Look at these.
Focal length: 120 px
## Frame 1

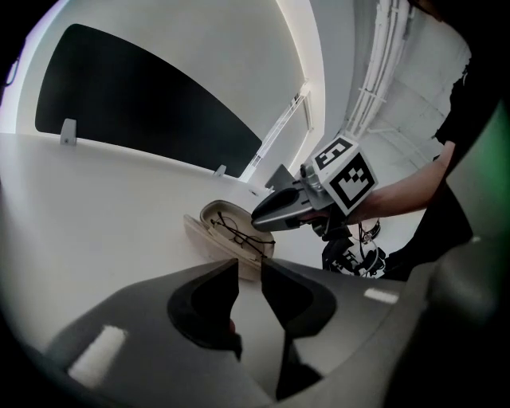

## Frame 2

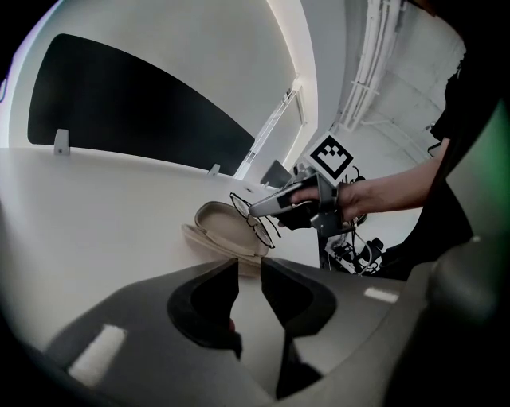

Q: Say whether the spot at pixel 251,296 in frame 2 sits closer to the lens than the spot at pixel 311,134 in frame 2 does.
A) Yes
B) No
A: A
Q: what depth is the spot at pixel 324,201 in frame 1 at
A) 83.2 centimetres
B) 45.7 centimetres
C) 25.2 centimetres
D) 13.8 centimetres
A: D
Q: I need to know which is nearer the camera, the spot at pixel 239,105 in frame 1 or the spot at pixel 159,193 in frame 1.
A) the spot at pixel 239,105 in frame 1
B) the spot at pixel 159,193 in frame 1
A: B
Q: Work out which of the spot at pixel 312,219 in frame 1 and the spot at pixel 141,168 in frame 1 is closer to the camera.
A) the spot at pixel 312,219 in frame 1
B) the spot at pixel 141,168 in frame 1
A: A
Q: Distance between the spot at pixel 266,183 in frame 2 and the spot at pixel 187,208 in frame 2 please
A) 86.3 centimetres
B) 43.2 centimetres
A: A
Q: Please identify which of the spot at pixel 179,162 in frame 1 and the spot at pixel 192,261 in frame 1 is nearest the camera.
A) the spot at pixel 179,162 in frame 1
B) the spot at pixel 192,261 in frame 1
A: B
